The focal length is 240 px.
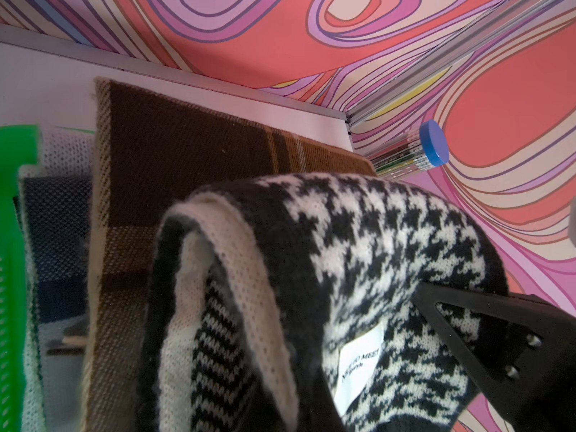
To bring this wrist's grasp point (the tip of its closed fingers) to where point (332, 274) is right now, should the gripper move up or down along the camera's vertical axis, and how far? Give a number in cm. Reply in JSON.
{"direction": "up", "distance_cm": 3.0}

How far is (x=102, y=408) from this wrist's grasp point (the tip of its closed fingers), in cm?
9.8

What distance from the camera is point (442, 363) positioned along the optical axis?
18.0 centimetres

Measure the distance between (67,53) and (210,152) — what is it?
256 mm

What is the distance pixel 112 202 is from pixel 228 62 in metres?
0.337

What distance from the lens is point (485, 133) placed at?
0.462 m

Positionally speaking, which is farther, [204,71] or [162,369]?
[204,71]

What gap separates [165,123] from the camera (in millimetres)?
150

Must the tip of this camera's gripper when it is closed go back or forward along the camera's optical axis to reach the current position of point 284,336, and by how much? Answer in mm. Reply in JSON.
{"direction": "back", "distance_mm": 31}

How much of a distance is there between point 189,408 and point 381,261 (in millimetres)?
107

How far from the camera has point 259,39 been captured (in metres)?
0.355

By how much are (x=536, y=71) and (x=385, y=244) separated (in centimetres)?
52.6

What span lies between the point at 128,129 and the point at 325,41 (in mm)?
374

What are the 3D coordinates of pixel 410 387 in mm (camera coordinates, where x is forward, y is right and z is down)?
(182, 92, 121)

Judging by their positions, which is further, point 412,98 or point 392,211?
point 412,98

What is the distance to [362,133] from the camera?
2.158 ft

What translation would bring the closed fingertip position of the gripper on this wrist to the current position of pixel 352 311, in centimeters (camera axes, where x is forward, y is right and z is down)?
(1.6, 2.9, -0.8)

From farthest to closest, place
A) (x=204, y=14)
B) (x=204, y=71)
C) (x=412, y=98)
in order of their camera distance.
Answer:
(x=412, y=98), (x=204, y=71), (x=204, y=14)

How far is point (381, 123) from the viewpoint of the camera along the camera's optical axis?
61.5 cm

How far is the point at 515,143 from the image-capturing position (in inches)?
16.92

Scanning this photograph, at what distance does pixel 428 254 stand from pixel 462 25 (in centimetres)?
51.2

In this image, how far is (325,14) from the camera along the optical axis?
0.347 metres

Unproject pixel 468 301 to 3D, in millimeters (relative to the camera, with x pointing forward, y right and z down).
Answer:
(168, 126, 56)

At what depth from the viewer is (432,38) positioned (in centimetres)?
45.8

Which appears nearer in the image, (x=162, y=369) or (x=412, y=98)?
(x=162, y=369)

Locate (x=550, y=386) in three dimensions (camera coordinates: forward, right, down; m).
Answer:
(0.140, 0.154, 0.094)

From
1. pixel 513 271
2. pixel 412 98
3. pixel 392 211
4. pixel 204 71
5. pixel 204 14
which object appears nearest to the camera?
pixel 392 211
